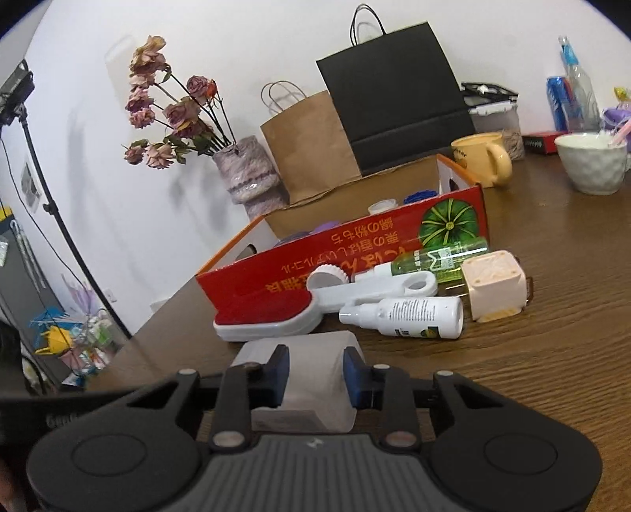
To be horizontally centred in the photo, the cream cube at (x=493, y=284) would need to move left.
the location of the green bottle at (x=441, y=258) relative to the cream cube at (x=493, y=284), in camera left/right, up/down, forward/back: 1.2cm to the left, 2.1cm up and 6.1cm forward
